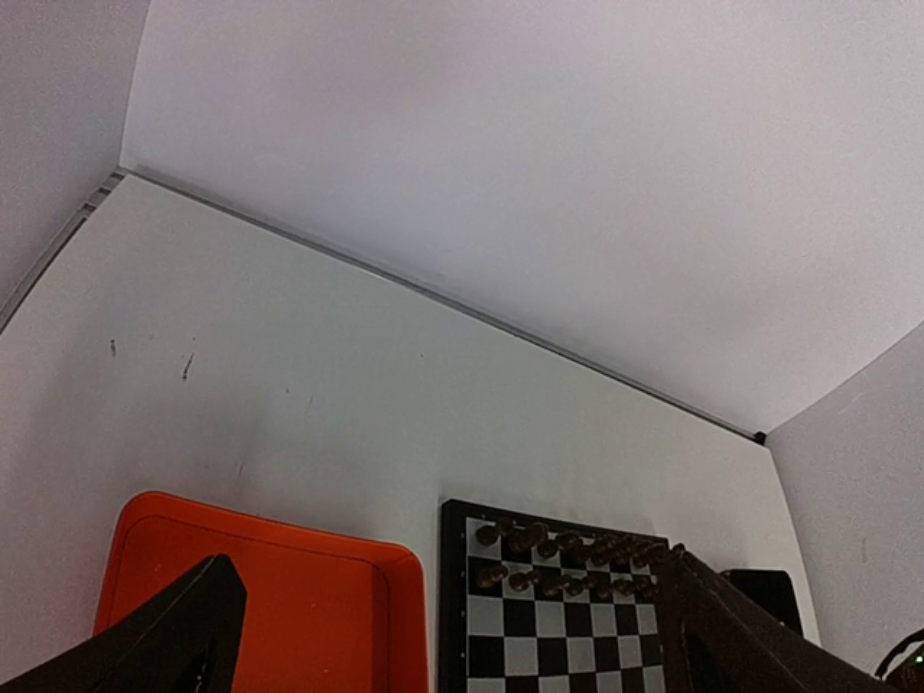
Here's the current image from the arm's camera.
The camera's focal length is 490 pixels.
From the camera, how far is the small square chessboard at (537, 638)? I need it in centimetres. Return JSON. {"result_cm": 33.5}
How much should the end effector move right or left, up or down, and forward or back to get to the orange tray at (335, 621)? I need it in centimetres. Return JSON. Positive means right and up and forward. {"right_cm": -7.6, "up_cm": -20.6, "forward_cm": 11.7}
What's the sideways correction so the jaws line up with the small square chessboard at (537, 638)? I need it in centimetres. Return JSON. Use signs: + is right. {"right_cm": 7.0}
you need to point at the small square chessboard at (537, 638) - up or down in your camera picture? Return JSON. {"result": "down"}
